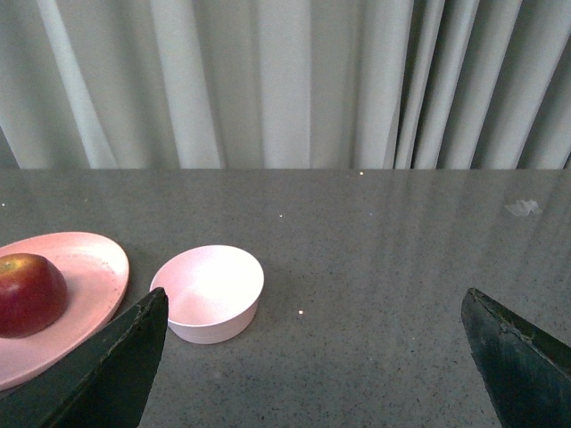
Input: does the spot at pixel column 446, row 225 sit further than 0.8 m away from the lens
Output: no
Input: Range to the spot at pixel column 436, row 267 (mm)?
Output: about 464 mm
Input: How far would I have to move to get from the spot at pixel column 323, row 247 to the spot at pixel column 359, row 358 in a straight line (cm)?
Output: about 17.9 cm
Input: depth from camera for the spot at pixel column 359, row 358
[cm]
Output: about 35.0 cm
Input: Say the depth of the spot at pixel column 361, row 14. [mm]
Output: about 566 mm
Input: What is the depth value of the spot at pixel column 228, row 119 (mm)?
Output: about 686 mm
